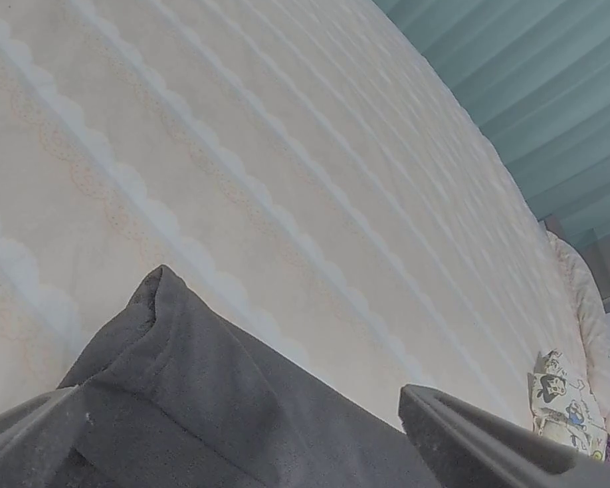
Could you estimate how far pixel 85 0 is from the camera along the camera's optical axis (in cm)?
20.1

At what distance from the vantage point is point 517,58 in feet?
3.81

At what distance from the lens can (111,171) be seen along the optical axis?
172mm

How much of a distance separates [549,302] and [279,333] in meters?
0.91

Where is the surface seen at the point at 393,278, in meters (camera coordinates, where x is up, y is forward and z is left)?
(-0.032, 0.328, -0.083)

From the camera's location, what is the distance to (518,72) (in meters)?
1.19

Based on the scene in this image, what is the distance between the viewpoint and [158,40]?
23.9cm

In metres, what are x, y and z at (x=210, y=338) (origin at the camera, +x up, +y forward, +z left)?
(-0.048, 0.168, 0.047)

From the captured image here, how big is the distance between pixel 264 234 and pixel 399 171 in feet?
0.88

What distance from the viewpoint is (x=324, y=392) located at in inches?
8.29

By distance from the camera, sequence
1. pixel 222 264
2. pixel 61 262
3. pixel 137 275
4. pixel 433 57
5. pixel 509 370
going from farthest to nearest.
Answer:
1. pixel 433 57
2. pixel 509 370
3. pixel 222 264
4. pixel 137 275
5. pixel 61 262

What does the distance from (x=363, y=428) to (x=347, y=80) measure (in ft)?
1.40

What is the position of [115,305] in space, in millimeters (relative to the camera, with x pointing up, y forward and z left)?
(-31, 149, 90)

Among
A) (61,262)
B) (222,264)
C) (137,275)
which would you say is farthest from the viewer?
(222,264)

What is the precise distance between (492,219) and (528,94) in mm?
926

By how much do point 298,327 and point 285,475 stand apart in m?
0.09

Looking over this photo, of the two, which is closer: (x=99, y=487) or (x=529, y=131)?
(x=99, y=487)

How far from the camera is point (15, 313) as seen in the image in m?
0.11

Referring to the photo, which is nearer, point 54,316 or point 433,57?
point 54,316

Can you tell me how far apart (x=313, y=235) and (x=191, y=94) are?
5.71 inches

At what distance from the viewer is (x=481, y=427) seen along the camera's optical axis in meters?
0.07

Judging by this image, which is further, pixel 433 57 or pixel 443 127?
pixel 433 57

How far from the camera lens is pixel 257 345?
0.632 feet
